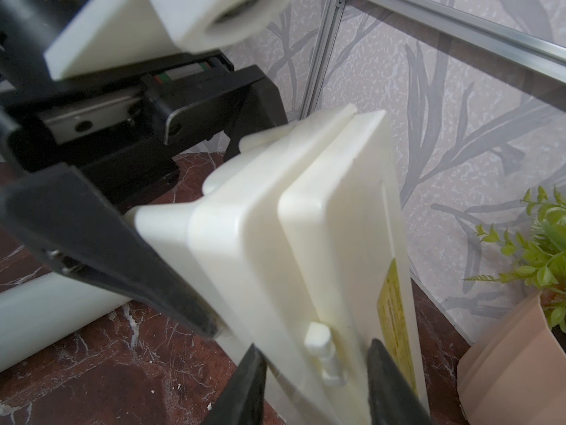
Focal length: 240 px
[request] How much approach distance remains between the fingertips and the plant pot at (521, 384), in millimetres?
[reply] 101 millimetres.
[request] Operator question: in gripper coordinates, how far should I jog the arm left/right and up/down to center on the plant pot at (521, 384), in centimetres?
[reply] Right 23 centimetres and down 19 centimetres.
